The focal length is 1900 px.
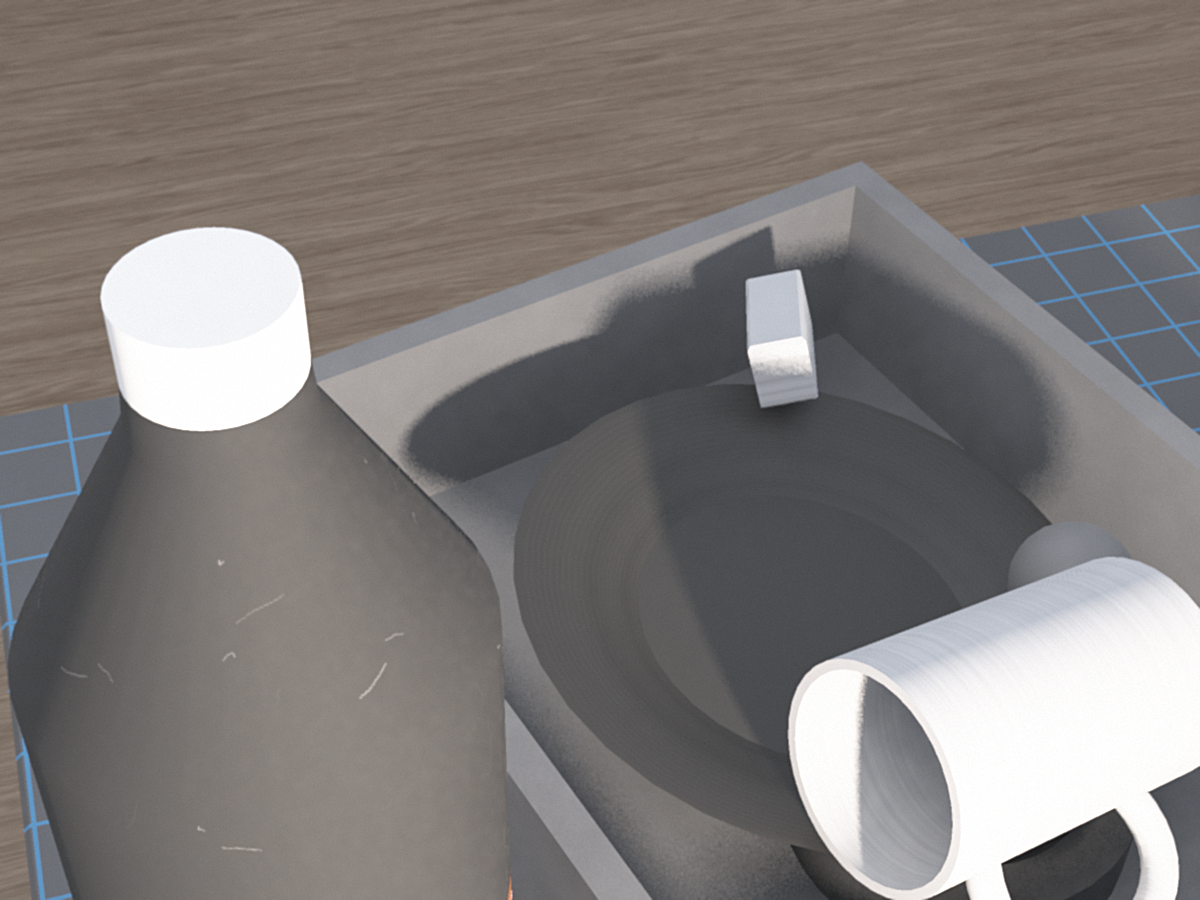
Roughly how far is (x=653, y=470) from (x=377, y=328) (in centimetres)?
155.6

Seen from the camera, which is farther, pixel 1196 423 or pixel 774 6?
pixel 774 6

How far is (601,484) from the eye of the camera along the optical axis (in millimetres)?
617

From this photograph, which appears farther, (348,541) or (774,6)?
(774,6)

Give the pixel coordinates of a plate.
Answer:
(744, 575)

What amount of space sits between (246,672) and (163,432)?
4.2cm

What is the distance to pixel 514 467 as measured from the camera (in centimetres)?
70.8

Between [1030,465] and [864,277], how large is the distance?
0.338 ft

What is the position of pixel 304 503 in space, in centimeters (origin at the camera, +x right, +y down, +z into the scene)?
(-4.7, 0.9, 30.2)

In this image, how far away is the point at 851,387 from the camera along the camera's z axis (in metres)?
0.744

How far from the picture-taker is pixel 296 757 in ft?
1.015

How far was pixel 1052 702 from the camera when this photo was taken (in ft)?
1.609

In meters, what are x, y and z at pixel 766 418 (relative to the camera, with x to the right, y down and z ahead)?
(0.057, -0.011, 0.654)

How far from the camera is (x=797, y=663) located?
589mm

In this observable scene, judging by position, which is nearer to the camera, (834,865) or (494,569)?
(834,865)

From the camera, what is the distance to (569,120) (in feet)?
8.106

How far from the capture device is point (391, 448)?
2.198ft

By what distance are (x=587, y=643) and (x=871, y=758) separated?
9.1cm
